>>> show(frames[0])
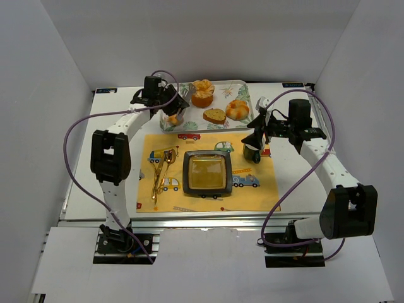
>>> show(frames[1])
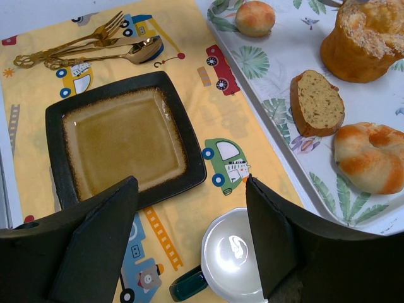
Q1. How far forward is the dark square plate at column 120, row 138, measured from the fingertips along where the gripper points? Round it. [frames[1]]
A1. 17 cm

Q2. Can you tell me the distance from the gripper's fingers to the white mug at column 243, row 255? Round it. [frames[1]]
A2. 20 cm

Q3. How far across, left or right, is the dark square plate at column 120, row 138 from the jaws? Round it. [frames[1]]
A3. Left 12 cm

